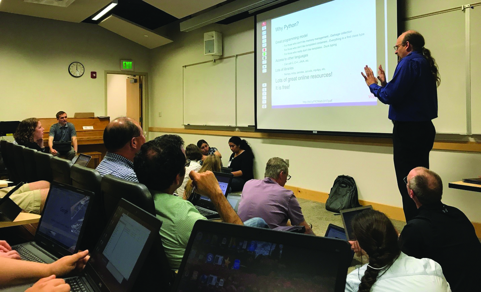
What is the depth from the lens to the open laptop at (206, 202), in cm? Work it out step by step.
Edge pixels: (225, 173), (208, 219)
True span across the line of sight: about 36.3 cm
Span in pixels = sqrt((225 - 208)^2 + (219 - 173)^2) = 49 px
Focal length: about 360 px
Distance = focal length * true span / span in pixels = 360 * 36.3 / 49 = 266.7 cm
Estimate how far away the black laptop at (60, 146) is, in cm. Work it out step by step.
Edge pixels: (52, 146), (71, 146)
True span across the line of sight: about 34.9 cm
Span in pixels = 71 - 52 = 19 px
Distance = focal length * true span / span in pixels = 360 * 34.9 / 19 = 661.3 cm
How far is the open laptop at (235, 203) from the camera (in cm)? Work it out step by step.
Edge pixels: (235, 193), (235, 212)
True span across the line of sight: about 14.2 cm
Span in pixels = 212 - 193 = 19 px
Distance = focal length * true span / span in pixels = 360 * 14.2 / 19 = 269.1 cm
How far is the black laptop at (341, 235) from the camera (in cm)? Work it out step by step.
Edge pixels: (328, 226), (354, 255)
True span across the line of sight: about 24.0 cm
Span in pixels = sqrt((354 - 328)^2 + (255 - 226)^2) = 39 px
Distance = focal length * true span / span in pixels = 360 * 24.0 / 39 = 221.5 cm
